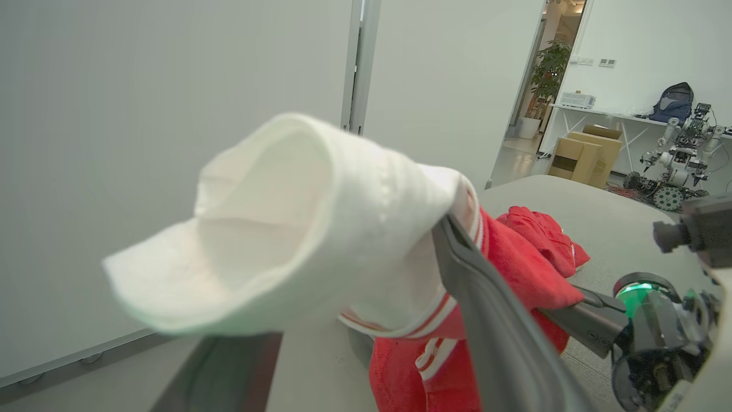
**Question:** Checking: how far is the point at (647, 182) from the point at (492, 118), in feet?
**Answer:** 8.8

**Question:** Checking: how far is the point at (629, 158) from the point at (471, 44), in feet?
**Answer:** 11.2

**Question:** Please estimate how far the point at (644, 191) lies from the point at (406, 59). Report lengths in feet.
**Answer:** 11.0

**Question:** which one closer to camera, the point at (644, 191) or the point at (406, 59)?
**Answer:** point at (406, 59)

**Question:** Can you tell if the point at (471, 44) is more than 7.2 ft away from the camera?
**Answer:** no

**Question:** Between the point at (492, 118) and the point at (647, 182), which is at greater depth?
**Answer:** point at (647, 182)

